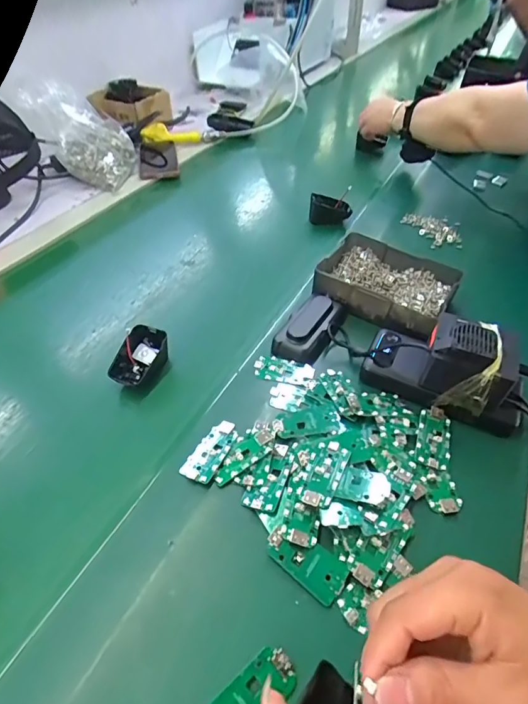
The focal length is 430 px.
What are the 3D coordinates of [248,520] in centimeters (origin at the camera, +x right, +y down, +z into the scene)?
(-1.3, 13.9, 35.8)

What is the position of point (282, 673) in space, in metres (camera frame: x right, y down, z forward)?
(0.012, 0.212, 0.287)

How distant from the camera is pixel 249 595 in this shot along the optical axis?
1.067ft

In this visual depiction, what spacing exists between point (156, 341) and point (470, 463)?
1.116ft

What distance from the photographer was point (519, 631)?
0.200 m

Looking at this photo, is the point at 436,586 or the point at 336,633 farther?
the point at 336,633

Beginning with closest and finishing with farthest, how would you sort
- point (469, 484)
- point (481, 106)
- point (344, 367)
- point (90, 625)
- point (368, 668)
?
1. point (368, 668)
2. point (90, 625)
3. point (469, 484)
4. point (344, 367)
5. point (481, 106)

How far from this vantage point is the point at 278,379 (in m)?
0.469

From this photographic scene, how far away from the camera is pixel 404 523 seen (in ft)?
1.174

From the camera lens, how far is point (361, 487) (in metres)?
0.365

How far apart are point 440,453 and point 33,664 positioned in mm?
358

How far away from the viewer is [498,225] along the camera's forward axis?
70.7 cm

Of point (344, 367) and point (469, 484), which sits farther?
point (344, 367)

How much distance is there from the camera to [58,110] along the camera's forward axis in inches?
31.87

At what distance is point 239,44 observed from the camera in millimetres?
1323

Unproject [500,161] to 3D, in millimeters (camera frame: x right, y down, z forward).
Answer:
(428, -345, 786)

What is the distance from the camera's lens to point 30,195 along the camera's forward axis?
79.3 centimetres

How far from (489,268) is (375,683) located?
645mm

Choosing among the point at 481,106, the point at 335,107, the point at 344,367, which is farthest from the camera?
the point at 335,107

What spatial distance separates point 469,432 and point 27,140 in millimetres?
825

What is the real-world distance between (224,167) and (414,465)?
3.044 feet

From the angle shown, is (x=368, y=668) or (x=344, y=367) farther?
(x=344, y=367)

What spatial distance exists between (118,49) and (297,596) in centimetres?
136.4
